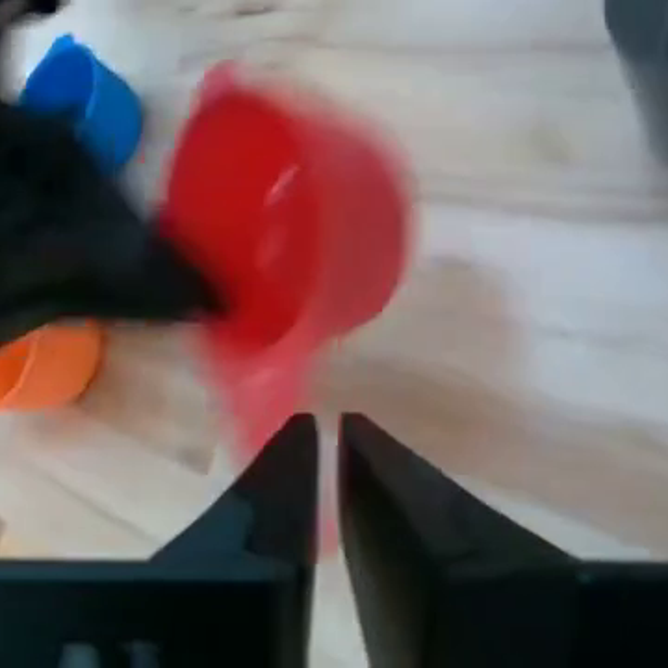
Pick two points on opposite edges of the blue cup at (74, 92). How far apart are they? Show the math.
Real size ≈ 8.2 cm
Opposite edges: (37, 63), (138, 142)
Size in pixels = √((138 − 37)² + (142 − 63)²) = 128 px
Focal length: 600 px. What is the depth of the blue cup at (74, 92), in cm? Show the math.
Distance = focal length × real size ÷ size in pixels = 600 × 8.2 ÷ 128 = 38.4 cm
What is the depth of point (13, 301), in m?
0.189
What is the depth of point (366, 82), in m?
0.296
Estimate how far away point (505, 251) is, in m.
0.243
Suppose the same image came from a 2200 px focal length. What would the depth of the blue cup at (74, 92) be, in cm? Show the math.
Distance = focal length × real size ÷ size in pixels = 2200 × 8.2 ÷ 128 = 140.9 cm
